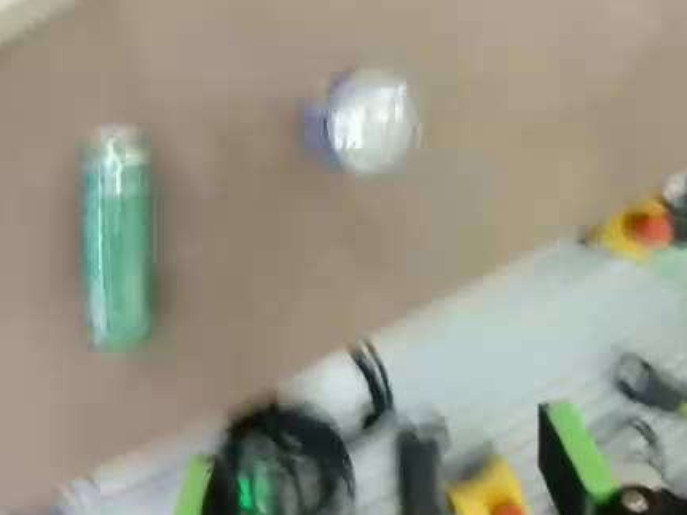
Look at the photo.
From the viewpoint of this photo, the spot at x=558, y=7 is 18.2 inches away.
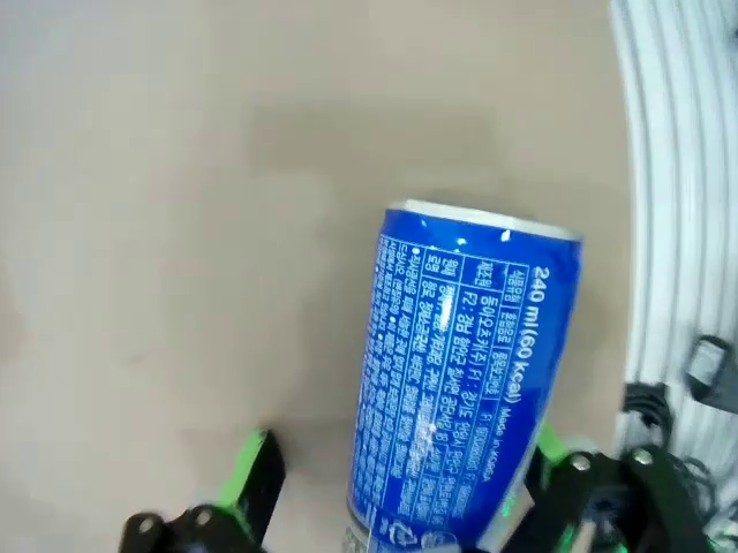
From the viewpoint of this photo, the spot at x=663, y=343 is 11.5 inches away.
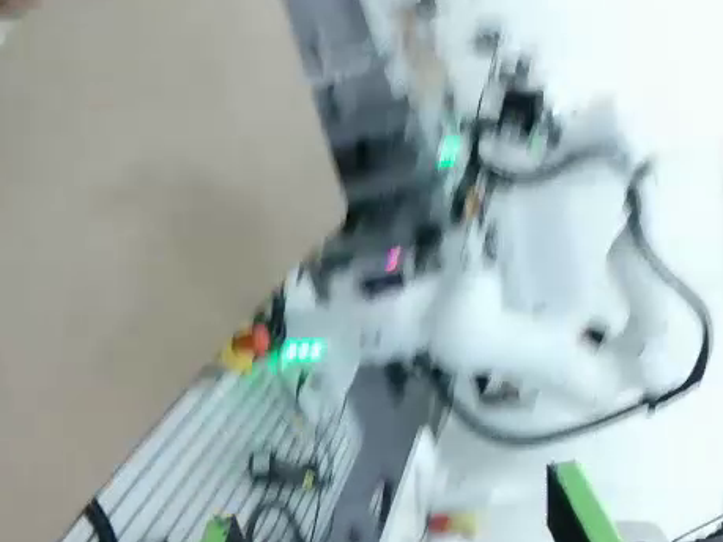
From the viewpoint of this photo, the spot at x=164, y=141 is 25.4 inches away.
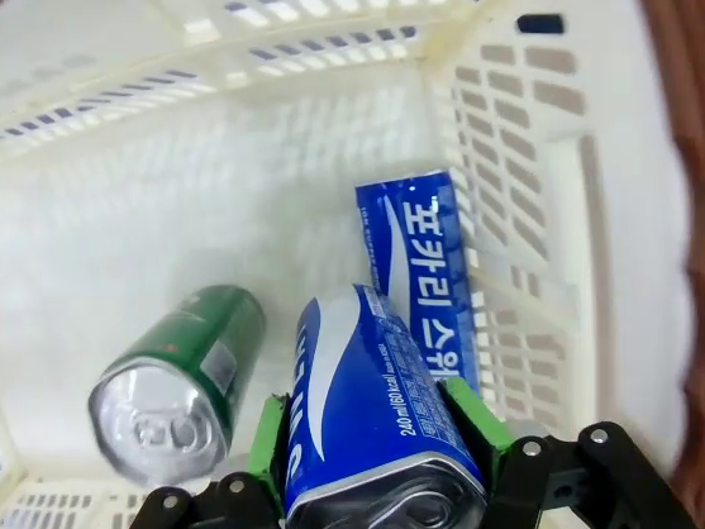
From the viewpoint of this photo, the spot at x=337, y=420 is 4.3 inches away.
